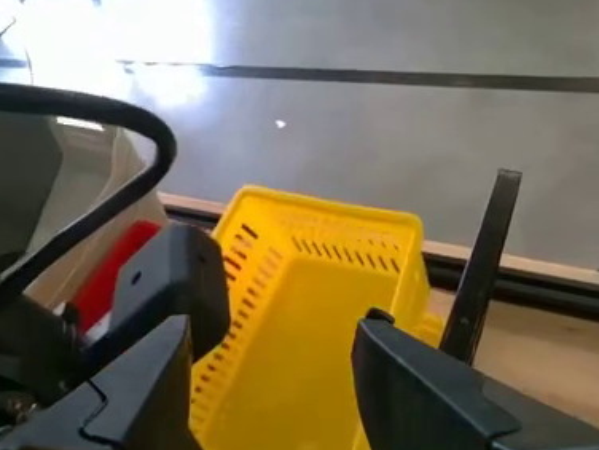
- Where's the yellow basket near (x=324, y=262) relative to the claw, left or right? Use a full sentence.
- With the gripper as reference, the yellow basket sits to the right.
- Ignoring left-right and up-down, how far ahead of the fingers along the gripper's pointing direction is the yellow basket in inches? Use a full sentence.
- In the gripper's forward direction, the gap from the tips to the yellow basket measures 10.6 inches.
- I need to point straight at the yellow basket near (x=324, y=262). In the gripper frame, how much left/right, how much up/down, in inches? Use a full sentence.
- To center the yellow basket near (x=324, y=262) on the tool axis, the gripper moves 2.4 inches to the right and 3.7 inches down.
